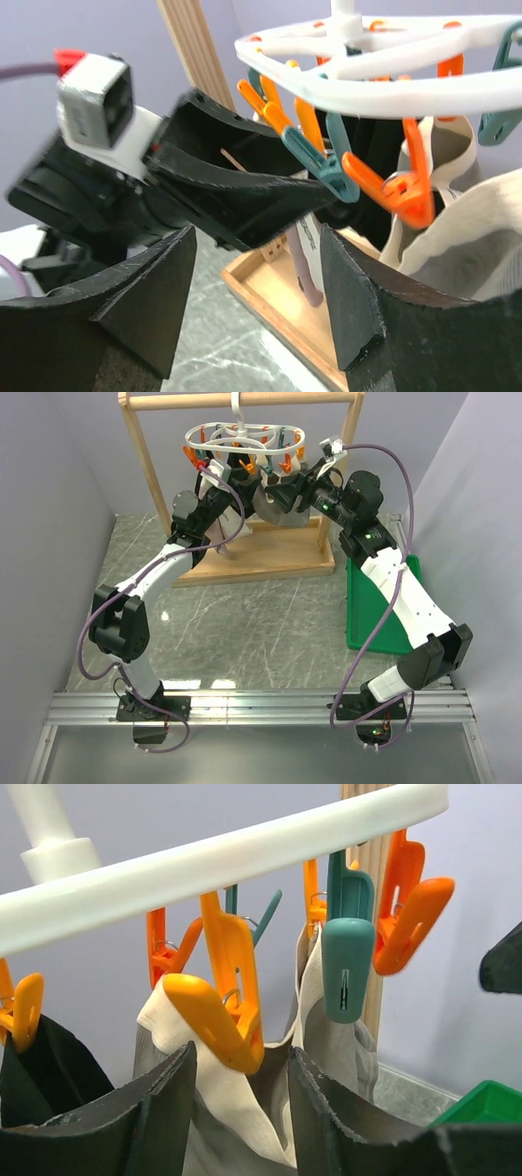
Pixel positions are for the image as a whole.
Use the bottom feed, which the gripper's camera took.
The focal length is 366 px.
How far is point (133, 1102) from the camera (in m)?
0.09
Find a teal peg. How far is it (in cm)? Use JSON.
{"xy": [347, 963], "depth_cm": 11.8}
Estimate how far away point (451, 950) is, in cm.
65.8
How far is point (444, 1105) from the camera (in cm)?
68.6
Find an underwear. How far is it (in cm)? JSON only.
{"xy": [238, 1156], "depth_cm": 25.7}
